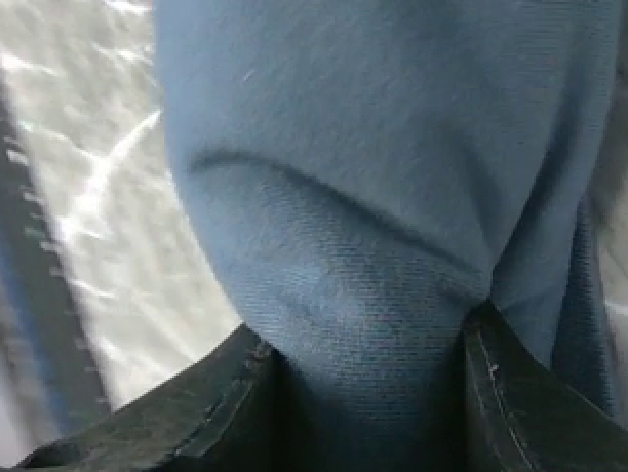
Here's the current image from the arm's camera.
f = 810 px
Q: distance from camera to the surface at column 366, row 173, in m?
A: 0.113 m
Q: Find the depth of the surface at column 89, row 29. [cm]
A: 26.2 cm
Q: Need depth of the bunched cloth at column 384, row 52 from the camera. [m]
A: 0.111 m
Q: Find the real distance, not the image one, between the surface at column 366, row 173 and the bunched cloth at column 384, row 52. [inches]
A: 0.7 in
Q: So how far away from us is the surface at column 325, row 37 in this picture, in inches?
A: 4.4 in
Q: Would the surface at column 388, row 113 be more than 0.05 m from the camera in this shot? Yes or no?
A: yes
